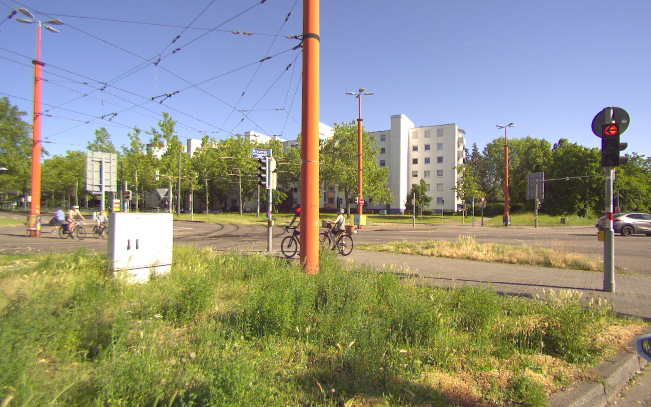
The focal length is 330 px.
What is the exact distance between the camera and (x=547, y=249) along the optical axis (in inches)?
399

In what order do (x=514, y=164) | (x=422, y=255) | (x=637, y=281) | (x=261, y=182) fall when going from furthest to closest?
(x=514, y=164) > (x=261, y=182) > (x=422, y=255) > (x=637, y=281)

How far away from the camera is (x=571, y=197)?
186ft

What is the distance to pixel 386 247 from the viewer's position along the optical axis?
1301cm

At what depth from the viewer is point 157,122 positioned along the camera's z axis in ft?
145

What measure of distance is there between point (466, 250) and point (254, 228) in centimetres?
1903

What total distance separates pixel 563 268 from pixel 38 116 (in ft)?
88.9

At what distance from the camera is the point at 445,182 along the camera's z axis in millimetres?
70077

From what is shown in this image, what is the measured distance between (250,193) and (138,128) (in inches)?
1116

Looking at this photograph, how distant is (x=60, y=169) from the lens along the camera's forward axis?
61.2 metres

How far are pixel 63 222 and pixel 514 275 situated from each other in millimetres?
22407

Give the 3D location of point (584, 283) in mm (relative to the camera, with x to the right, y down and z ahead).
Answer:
(5362, 1556, 6982)

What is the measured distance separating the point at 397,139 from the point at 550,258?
6336 cm

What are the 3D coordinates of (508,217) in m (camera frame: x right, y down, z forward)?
(28.46, 1.69, 52.73)

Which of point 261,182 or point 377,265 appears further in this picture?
point 261,182

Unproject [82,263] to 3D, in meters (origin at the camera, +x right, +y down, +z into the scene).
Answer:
(-4.91, 1.11, 6.67)

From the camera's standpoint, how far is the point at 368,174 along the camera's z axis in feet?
182

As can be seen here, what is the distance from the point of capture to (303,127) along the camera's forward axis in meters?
7.62

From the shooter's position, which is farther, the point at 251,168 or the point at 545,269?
the point at 251,168

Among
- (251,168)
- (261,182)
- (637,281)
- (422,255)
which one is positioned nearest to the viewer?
(637,281)

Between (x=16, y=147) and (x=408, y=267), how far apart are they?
254ft

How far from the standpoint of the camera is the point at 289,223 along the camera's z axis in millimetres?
11086

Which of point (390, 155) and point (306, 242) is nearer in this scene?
point (306, 242)
